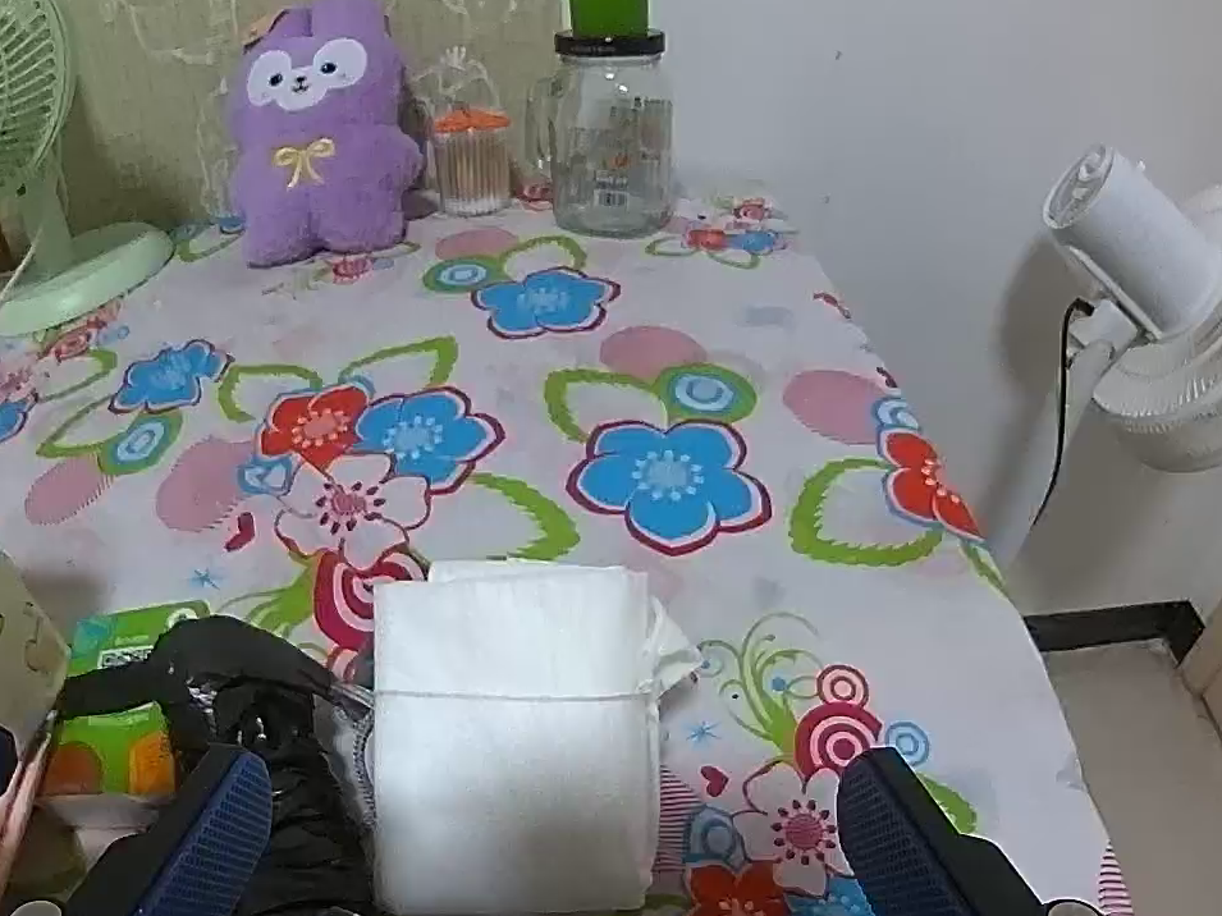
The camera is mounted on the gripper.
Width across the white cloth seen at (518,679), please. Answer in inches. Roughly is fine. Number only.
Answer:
3
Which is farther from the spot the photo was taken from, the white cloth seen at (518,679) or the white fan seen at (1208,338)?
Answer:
white fan
